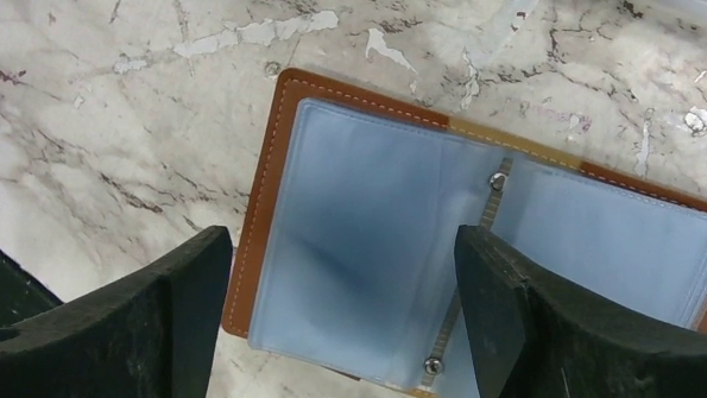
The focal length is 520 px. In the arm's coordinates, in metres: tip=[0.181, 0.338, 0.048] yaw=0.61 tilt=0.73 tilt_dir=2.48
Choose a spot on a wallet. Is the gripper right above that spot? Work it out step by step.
Wallet: at (383, 171)
Where the gripper would land: (363, 215)
Offset right in the picture ≈ 0.006 m
Offset up in the picture ≈ 0.014 m
Picture right, in the arm's axes = (cos(yaw), sin(yaw)) = (cos(0.61), sin(0.61)) = (0.820, 0.573)
Picture up, in the arm's axes = (-sin(yaw), cos(yaw)) = (-0.573, 0.820)
Move = offset right * picture right + offset up * picture up = 0.006 * (0.820, 0.573) + 0.014 * (-0.573, 0.820) = (-0.003, 0.015) m
New position = tip + move = (0.181, 0.338) + (-0.003, 0.015) = (0.178, 0.353) m
Length of the move = sqrt((-0.003)^2 + 0.015^2) = 0.015 m
Lined up (within 0.02 m)? 0.015 < 0.02, so yes
